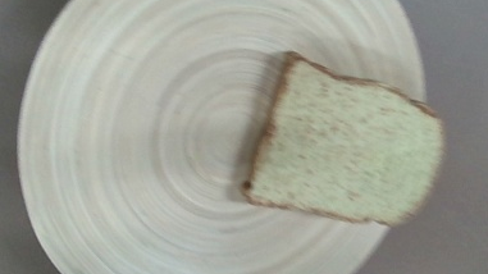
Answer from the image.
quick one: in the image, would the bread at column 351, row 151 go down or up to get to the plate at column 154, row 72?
up
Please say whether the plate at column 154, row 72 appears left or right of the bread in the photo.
left
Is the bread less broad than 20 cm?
yes
